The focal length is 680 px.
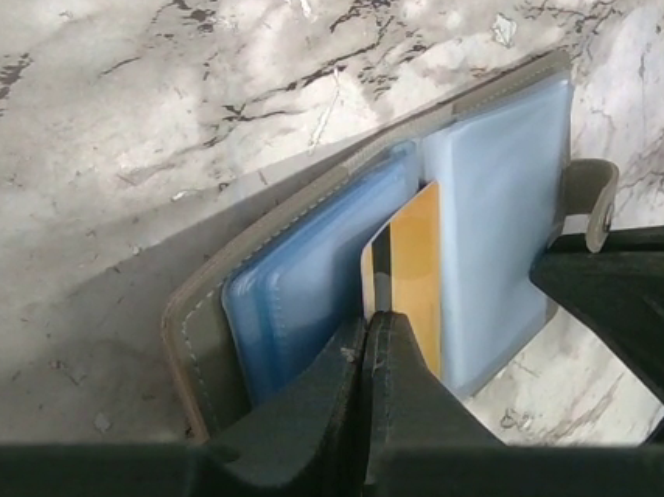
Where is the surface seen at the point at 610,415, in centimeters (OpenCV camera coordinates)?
(14.9, 8.9, 34.6)

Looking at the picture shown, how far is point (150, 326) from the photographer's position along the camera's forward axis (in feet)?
0.451

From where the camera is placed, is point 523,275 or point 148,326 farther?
point 523,275

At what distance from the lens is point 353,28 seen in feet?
0.491

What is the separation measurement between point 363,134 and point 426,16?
0.034m

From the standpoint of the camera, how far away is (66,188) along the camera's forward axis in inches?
4.67

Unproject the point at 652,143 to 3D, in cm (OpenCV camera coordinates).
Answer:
(14.1, -4.6, 28.2)

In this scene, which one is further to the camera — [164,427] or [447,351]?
[447,351]

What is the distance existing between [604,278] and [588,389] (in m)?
0.126

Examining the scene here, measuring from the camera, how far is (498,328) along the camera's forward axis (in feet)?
0.720

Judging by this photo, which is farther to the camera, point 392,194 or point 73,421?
point 392,194

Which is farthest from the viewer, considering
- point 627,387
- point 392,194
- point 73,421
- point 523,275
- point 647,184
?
point 627,387

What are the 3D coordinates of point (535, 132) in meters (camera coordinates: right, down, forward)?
(0.062, -0.035, 0.201)

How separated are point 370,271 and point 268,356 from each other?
0.103ft

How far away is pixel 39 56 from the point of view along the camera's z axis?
0.359ft

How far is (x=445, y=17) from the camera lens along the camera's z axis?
169 millimetres

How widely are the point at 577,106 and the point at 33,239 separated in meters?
0.181

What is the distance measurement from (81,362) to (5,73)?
5.3 cm

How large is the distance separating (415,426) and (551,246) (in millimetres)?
159

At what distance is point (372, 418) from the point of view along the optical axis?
3.49 inches

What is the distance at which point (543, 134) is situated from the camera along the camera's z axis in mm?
203

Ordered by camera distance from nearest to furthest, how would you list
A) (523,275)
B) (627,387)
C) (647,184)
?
(523,275)
(647,184)
(627,387)

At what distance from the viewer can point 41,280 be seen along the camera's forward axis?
120mm
